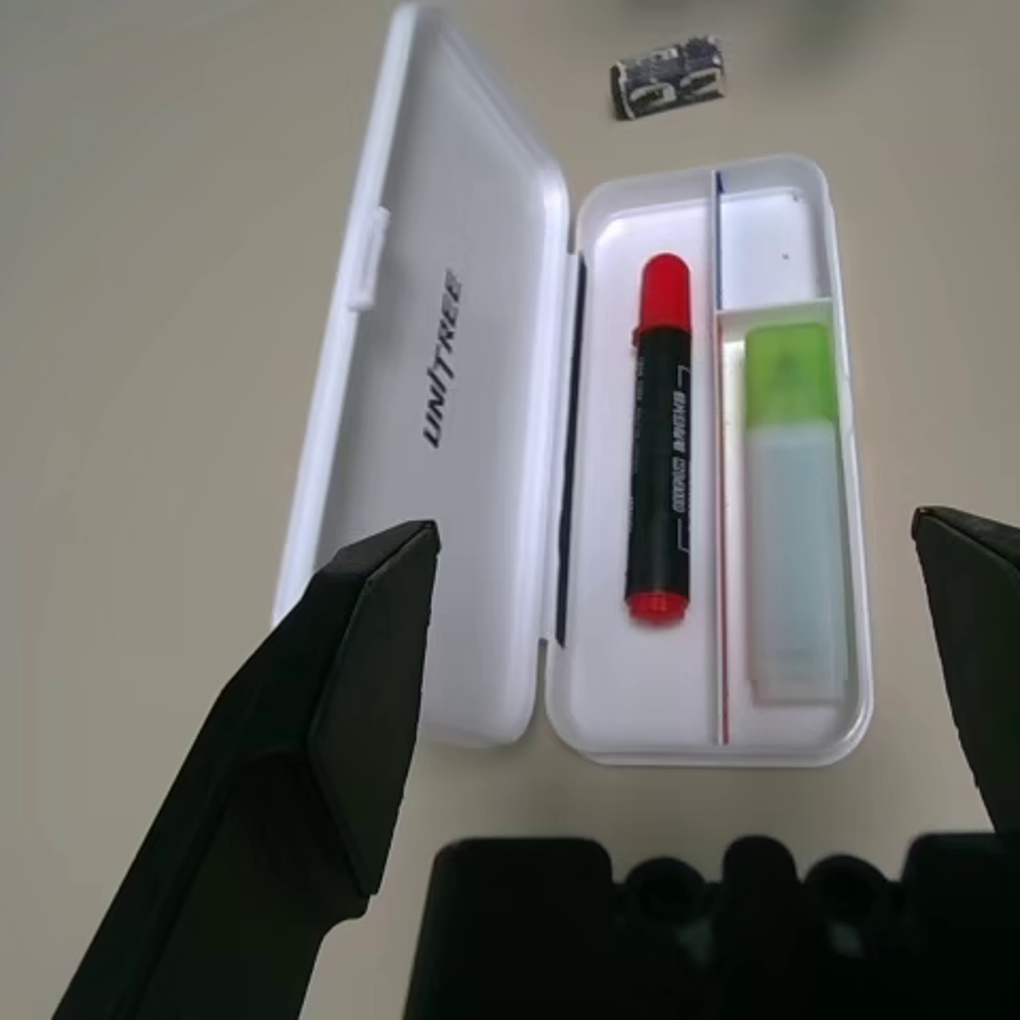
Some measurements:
I'm wondering whether the lid located at <789, 362> is less wide than 10 mm. -> no
Verify: width of the red marker located at <661, 447> > 41 mm? -> no
Guess how far the red marker located at <661, 447> is from the lens. Reply in plain English. -> I'd estimate 250 mm.
